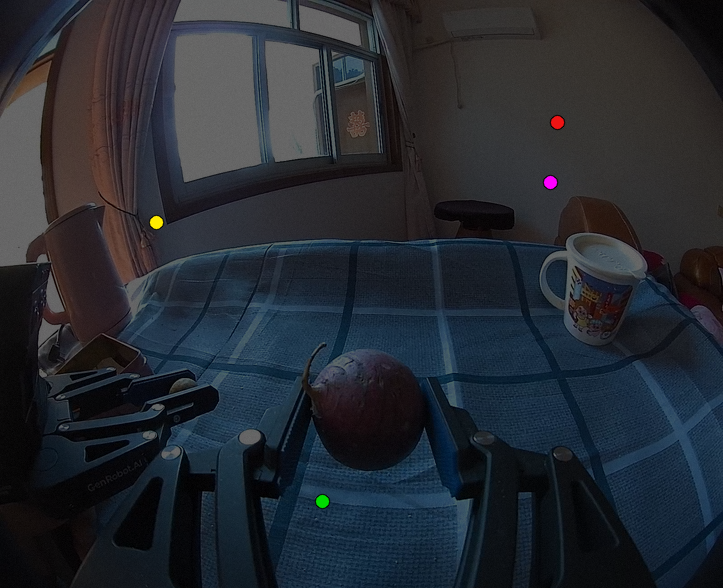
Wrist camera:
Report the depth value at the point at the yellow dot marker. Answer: 85.8cm
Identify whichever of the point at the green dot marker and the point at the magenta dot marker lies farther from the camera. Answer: The point at the magenta dot marker
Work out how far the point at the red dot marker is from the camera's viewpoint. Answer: 134.7cm
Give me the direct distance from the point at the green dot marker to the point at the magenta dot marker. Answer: 238.5cm
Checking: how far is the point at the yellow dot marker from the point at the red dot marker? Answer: 260.0cm
